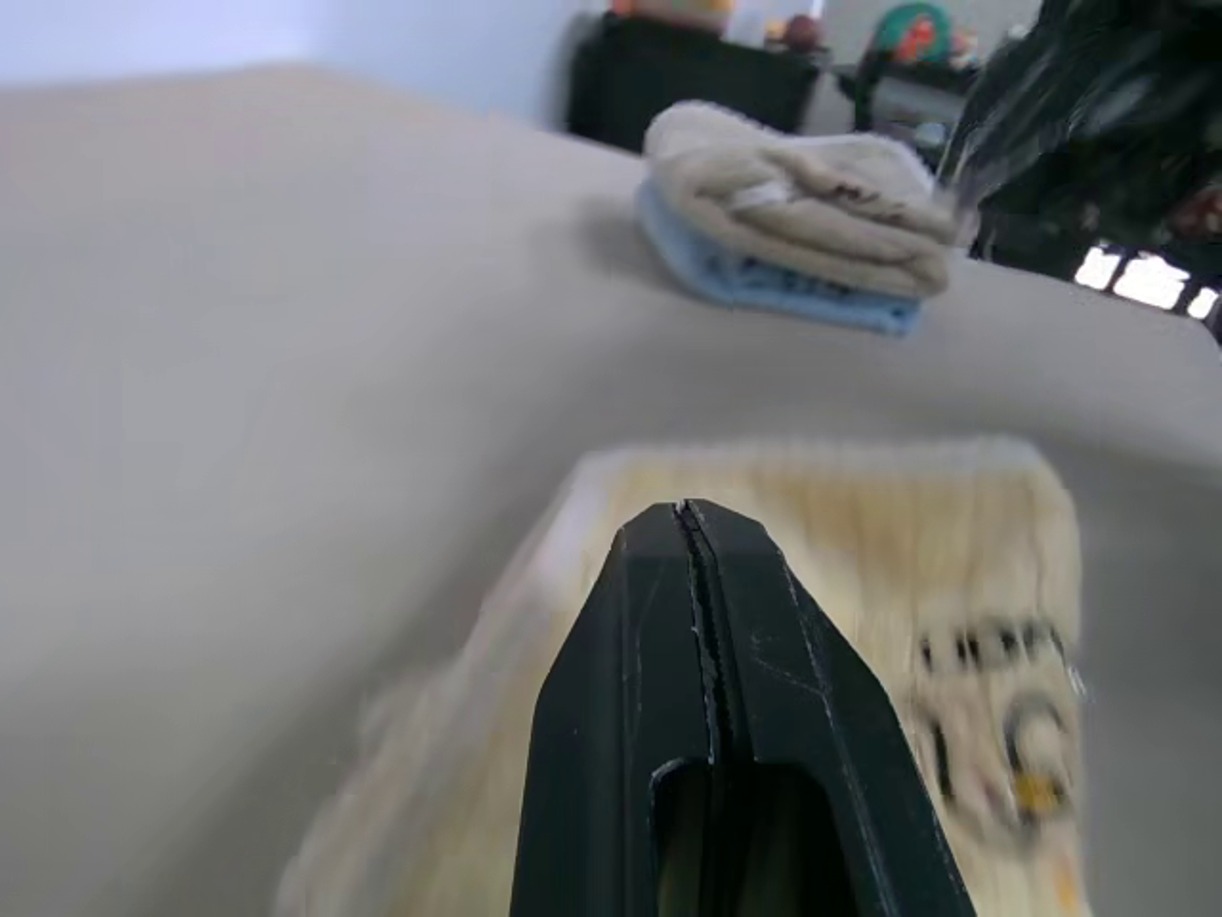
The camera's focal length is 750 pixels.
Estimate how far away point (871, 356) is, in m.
0.378
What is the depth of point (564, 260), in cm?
40.8
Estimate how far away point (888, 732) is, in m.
0.062
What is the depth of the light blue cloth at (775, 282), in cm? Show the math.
Physical size ~ 14.7 cm
Opposite edges: (643, 223), (888, 334)
Size in pixels = sqrt((888 - 643)**2 + (334 - 223)**2) = 269 px
Depth = focal length * physical size / size in pixels = 750 * 14.7 / 269 = 41.0 cm
